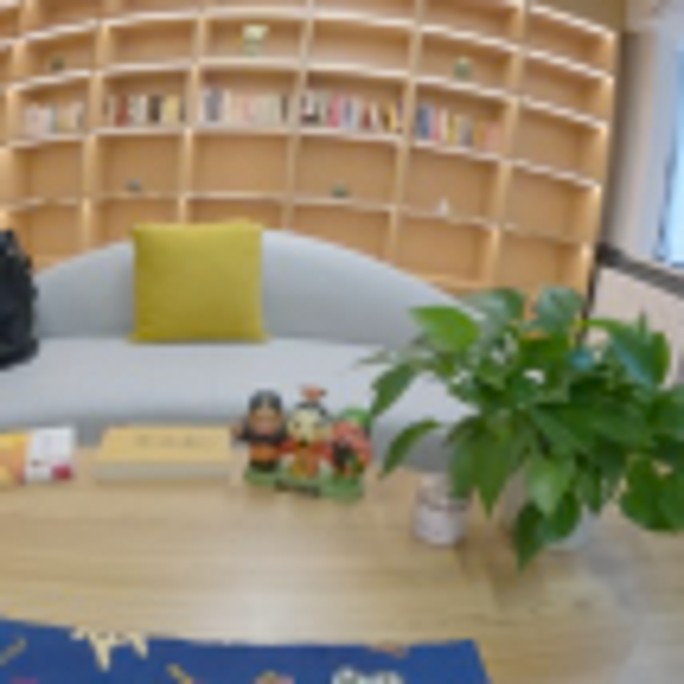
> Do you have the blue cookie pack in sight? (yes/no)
no
> Does this frame include the light wooden table? (yes/no)
yes
> Which is at less depth: point (226, 584) or point (348, 35)?
point (226, 584)
> The bookshelf at (271, 105): less than 6 feet from camera? (yes/no)
no
> Which is farther away in this picture, point (342, 303) or the potted green plant at (546, 412)?
point (342, 303)
